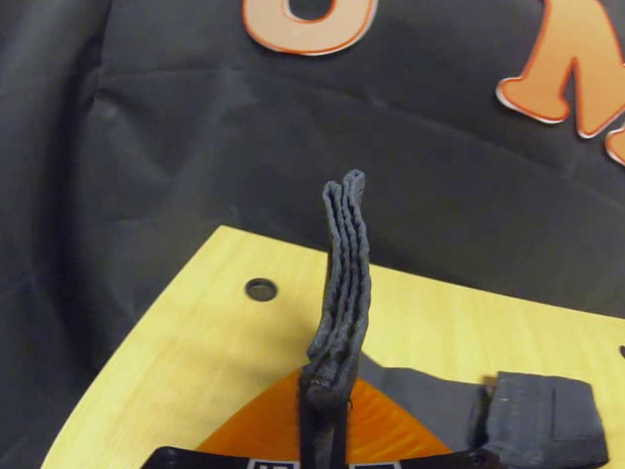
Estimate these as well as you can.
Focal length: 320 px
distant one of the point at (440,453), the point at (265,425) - the point at (265,425)
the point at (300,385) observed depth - 12.7 cm
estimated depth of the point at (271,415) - 10.3 cm
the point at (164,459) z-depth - 6.2 cm
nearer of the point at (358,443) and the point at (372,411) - the point at (358,443)
